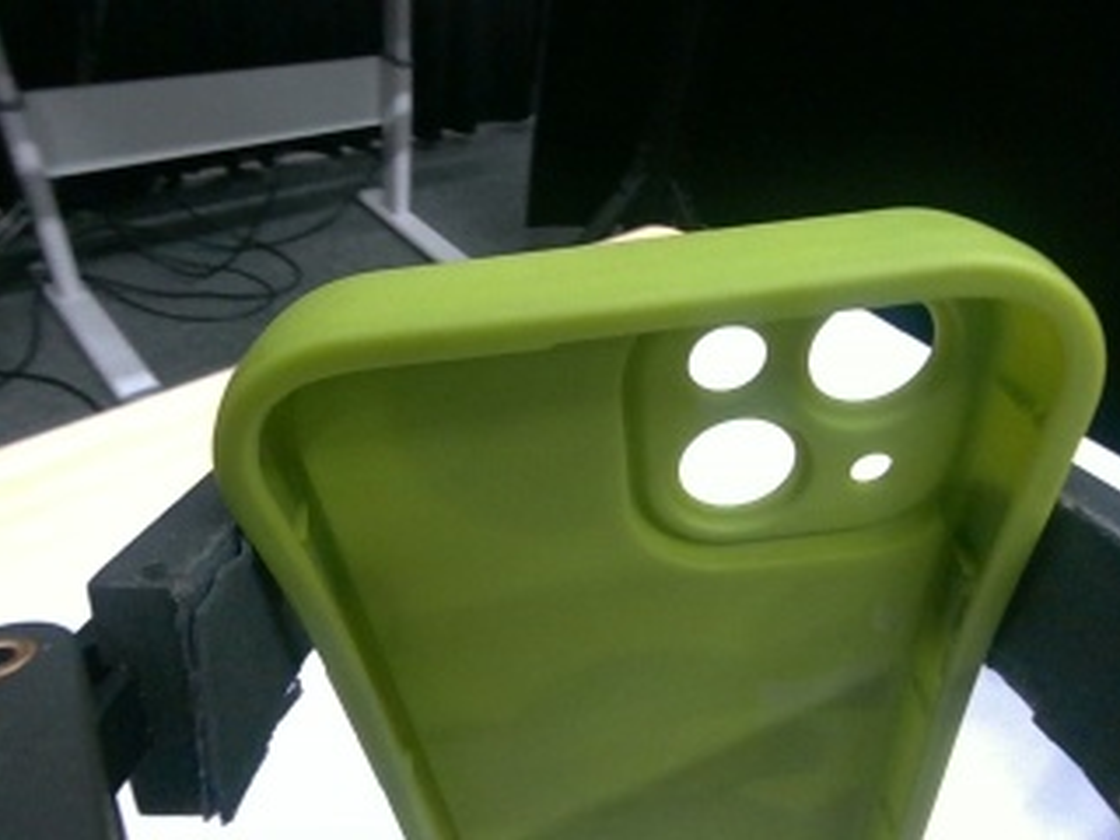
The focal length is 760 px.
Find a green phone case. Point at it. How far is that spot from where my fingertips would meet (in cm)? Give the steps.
Where the fingertips would meet: at (639, 463), depth ≈ 11.2 cm
Green phone case: at (652, 579), depth ≈ 8.1 cm
Ahead = object depth − fingertip depth = 8.1 − 11.2 = -3.1 cm
Right of the fingertips ≈ -0.2 cm
Down from the fingertips ≈ 1.1 cm
Total distance = √(ahead² + right² + down²) = √((-3.1)² + (-0.2)² + 1.1²) = 3.3 cm
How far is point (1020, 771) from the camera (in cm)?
30.8
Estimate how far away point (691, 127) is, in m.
1.593
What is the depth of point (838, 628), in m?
0.085
